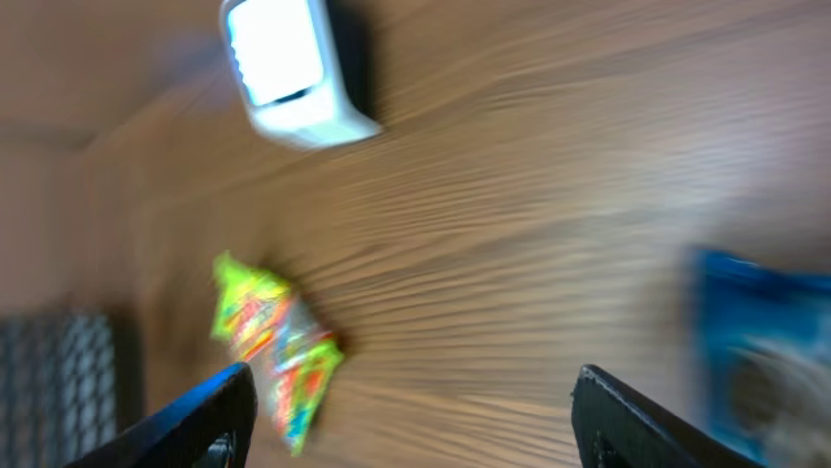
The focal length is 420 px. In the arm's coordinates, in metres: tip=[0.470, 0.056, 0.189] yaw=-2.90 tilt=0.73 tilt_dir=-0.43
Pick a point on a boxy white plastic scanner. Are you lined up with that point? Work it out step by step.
Boxy white plastic scanner: pixel (299, 46)
Where the gripper would land if lowered vertically: (598, 290)
Gap right in the picture ≈ -0.185 m
Gap up in the picture ≈ 0.168 m
Picture right, in the arm's axes = (cos(yaw), sin(yaw)) = (cos(-2.90), sin(-2.90)) = (-0.971, -0.239)
Picture up, in the arm's axes = (-sin(yaw), cos(yaw)) = (0.239, -0.971)
Move = gap right × picture right + gap up × picture up = -0.185 × (-0.971, -0.239) + 0.168 × (0.239, -0.971) = (0.220, -0.119) m
Goal = tip + move = (0.470, 0.056) + (0.220, -0.119) = (0.690, -0.063) m
Distance to move = √(0.220² + (-0.119)²) = 0.250 m
Lined up (within 0.02 m)? 0.250 ≥ 0.02, so no
